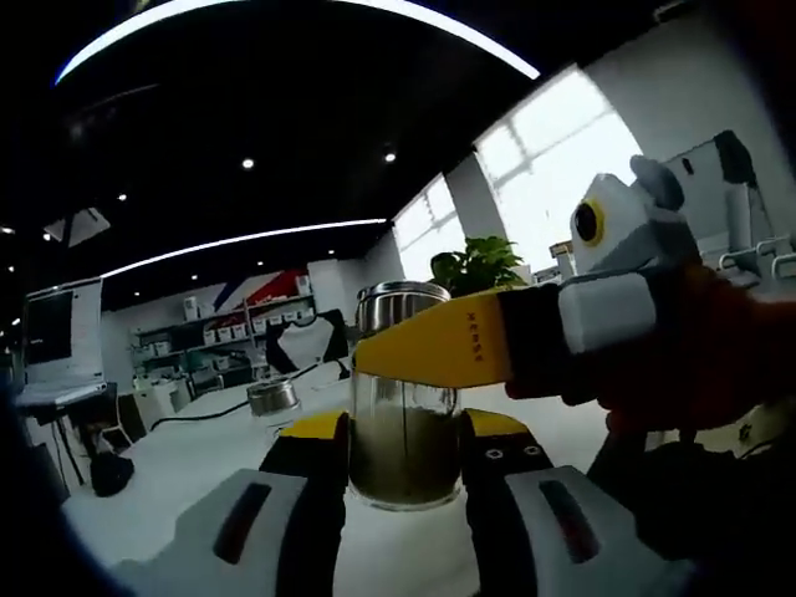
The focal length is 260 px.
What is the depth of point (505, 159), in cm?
246.0
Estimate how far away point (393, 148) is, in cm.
283.2
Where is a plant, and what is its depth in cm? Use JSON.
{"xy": [481, 268], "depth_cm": 98.9}
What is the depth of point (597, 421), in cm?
13.6
